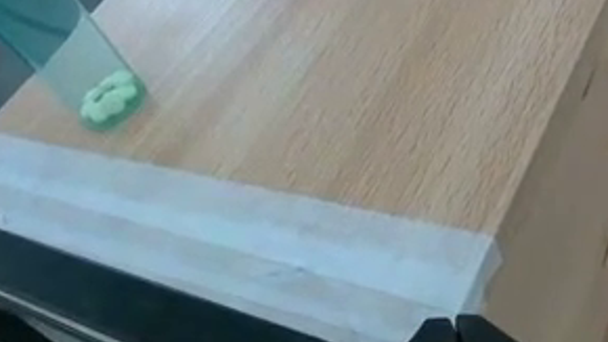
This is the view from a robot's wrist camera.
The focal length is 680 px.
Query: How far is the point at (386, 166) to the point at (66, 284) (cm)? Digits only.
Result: 7.2
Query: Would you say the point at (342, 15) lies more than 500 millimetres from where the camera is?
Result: no
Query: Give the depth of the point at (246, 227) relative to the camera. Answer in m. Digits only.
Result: 0.163
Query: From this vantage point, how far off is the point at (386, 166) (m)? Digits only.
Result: 0.157
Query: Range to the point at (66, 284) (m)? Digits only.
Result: 0.136
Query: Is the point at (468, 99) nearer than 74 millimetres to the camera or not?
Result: no
